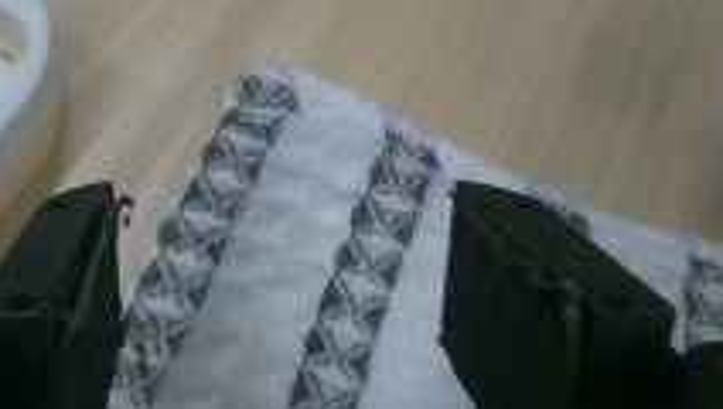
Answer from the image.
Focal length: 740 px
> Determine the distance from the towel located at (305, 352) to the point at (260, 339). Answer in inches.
0.4 in
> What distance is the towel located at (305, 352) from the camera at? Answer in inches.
6.0 in
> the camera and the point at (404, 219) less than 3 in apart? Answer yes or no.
no
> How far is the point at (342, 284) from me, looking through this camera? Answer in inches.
6.3 in
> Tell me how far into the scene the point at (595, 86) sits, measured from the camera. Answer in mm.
204 mm
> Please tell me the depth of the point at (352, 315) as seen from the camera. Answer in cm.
15.8 cm
